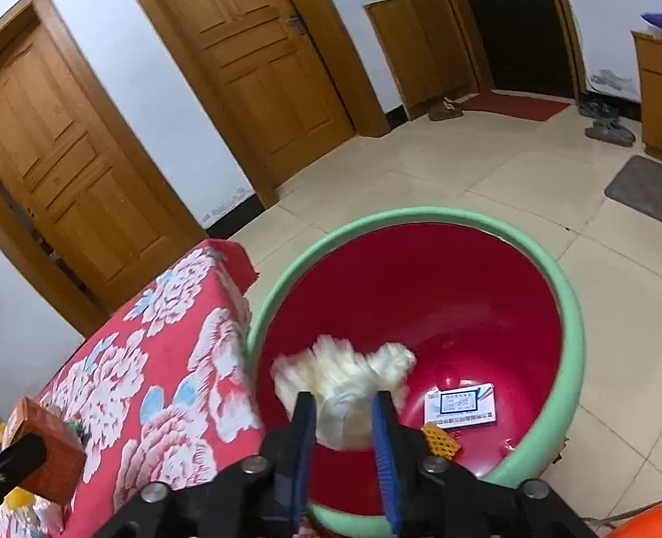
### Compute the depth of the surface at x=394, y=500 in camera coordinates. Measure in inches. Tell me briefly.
2.5 inches, roughly.

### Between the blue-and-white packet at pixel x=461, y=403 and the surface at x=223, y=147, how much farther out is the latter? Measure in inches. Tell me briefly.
51.6 inches, approximately.

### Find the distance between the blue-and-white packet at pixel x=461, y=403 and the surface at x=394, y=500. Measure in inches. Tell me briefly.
Roughly 13.5 inches.

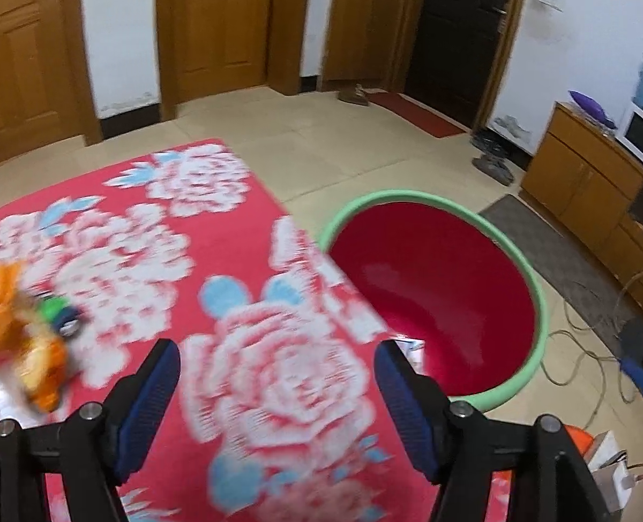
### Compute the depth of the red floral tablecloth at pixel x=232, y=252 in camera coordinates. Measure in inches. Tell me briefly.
10.0 inches, roughly.

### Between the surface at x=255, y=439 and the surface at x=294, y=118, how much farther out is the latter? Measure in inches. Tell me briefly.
63.9 inches, approximately.

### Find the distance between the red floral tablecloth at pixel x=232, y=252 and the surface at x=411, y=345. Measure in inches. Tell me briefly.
Roughly 13.7 inches.

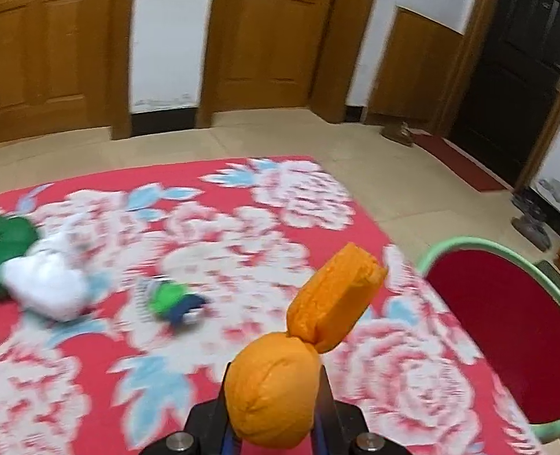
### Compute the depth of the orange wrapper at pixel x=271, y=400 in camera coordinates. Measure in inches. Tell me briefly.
2.7 inches, roughly.

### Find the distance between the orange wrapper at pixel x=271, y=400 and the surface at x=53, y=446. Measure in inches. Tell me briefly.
Roughly 6.1 inches.

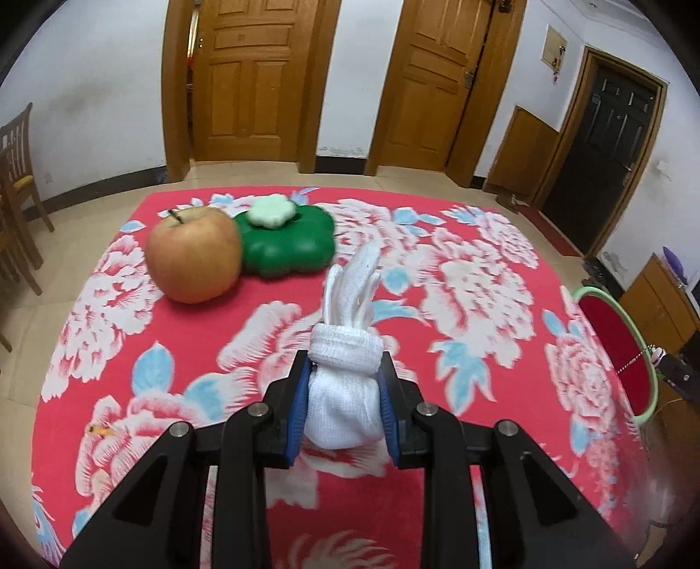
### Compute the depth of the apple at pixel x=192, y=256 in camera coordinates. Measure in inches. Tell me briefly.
5.5 inches, roughly.

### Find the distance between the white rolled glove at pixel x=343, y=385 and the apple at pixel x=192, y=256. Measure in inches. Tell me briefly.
Roughly 4.5 inches.

